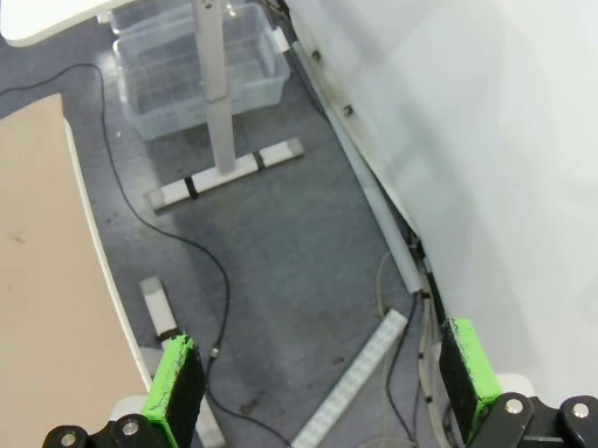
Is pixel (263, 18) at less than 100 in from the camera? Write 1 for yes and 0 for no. 1
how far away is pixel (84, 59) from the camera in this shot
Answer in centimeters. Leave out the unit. 142.5
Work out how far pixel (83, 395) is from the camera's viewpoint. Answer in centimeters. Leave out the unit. 30.0
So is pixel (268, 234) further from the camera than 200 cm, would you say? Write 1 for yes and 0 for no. 0
